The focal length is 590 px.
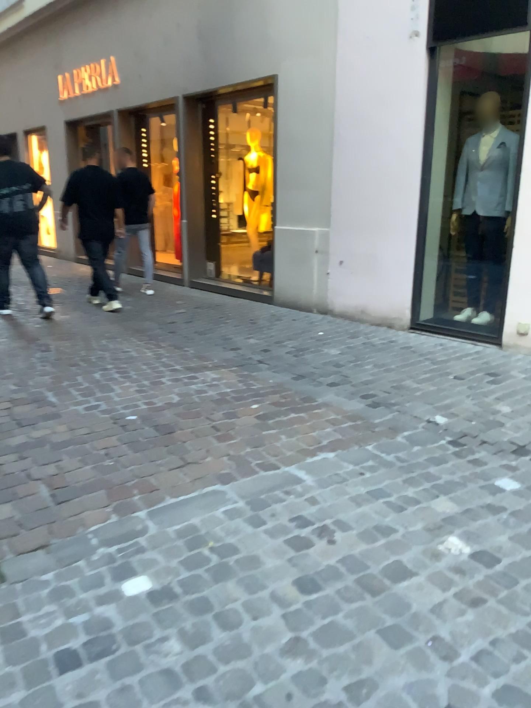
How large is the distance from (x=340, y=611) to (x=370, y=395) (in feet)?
6.57

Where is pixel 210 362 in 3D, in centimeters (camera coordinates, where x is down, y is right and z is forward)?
(12, -40, 429)

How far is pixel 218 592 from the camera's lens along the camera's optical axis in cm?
182

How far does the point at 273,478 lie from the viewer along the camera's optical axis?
2529 millimetres

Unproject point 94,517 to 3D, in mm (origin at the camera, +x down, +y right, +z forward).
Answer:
(653, -651, 2236)

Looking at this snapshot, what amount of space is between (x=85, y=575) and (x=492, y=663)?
124cm

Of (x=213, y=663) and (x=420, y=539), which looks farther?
(x=420, y=539)

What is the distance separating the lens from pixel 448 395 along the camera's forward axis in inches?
143

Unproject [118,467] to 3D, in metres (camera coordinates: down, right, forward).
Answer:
(0.54, -0.65, 2.62)

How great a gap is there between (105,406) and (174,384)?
536 millimetres

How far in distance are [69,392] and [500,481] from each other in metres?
2.48

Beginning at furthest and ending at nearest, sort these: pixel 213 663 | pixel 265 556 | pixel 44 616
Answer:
1. pixel 265 556
2. pixel 44 616
3. pixel 213 663

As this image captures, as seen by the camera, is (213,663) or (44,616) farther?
(44,616)

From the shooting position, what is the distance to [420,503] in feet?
7.71

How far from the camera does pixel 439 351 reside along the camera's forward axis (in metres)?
4.64

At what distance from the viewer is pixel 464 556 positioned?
2.01 meters

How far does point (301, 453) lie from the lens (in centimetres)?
279

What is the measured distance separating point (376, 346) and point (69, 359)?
2409 millimetres

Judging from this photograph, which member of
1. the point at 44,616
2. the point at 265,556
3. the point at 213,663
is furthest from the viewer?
the point at 265,556

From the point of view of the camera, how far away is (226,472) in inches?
102

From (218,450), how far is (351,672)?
4.62ft

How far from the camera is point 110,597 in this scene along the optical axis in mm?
1795

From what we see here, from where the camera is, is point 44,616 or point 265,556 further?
point 265,556
